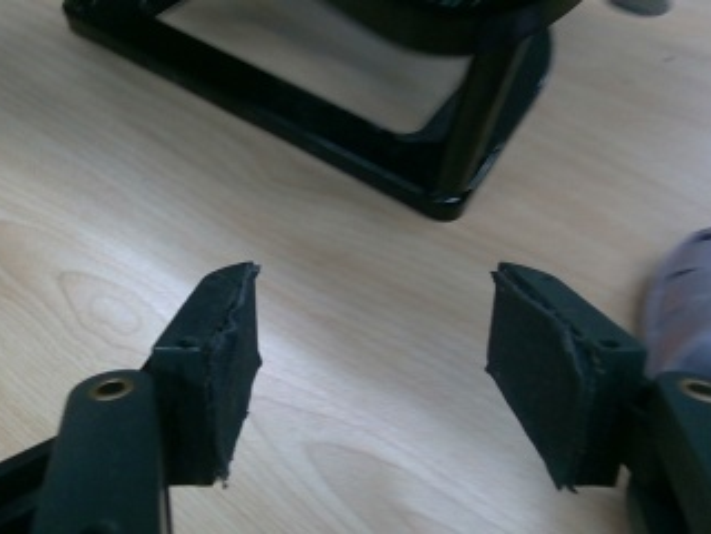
point column 634, row 328 range from camera (cm) = 20.5
dist point column 38, row 225 to the table seen at column 365, row 325 (cm) = 15.2
sensor-to-table seen at column 365, row 325 distance (cm) = 19.6
3D distance between point column 212, row 219 and point column 527, row 228 (cm) = 14.6
camera-to-point column 527, row 228 distance (cm) = 22.9
camera range to point column 212, row 219 (cm) = 21.8
